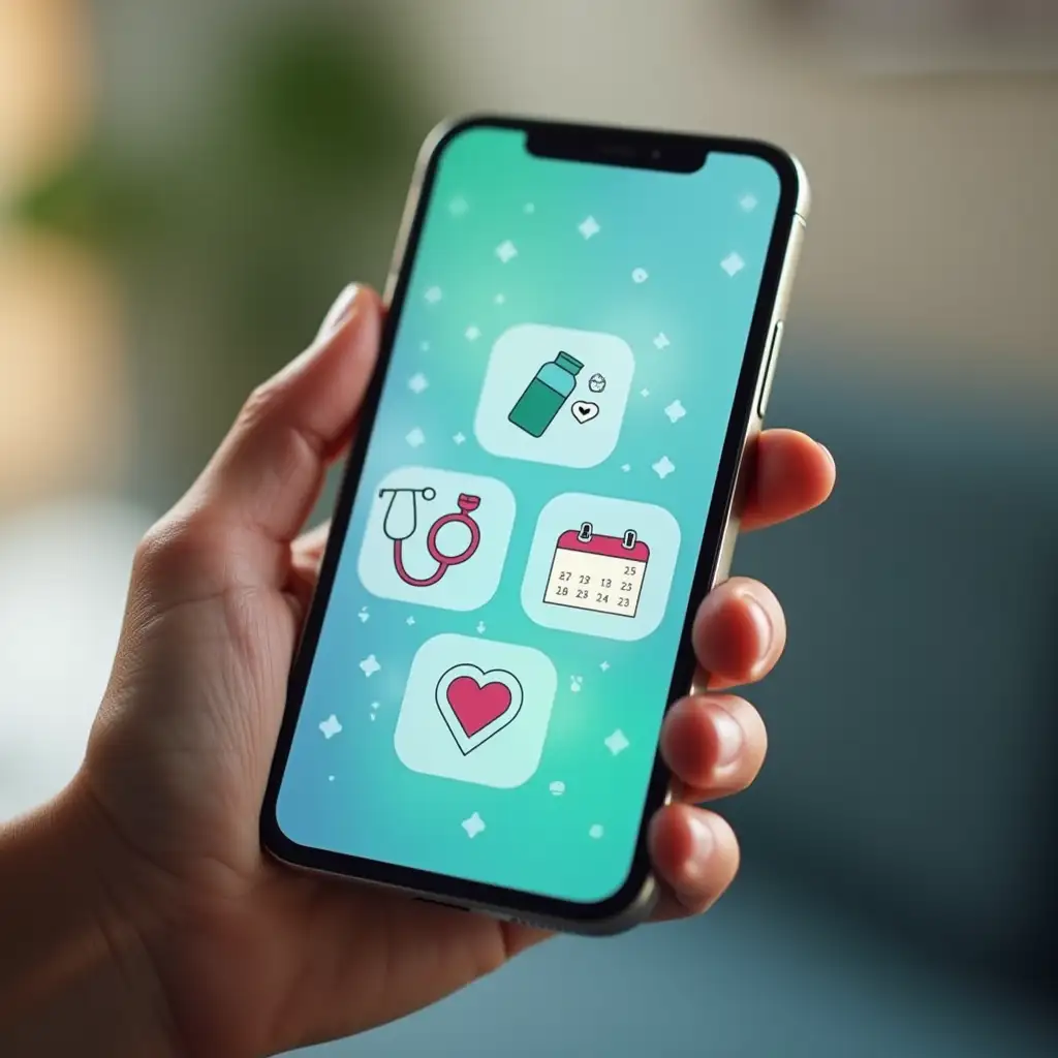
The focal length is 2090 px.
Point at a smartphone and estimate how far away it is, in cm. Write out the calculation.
Position in the image: (534, 518)
Edges: (433, 898), (635, 130)
Apparent size = sqrt((635 - 433)**2 + (898 - 130)**2) = 794 px
Physical size ~ 14.4 cm
Distance from the camera = focal length * physical size / apparent size = 2090 * 14.4 / 794 = 37.9 cm
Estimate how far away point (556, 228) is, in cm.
39.2
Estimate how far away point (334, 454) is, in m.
0.406
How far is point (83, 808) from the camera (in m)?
0.375
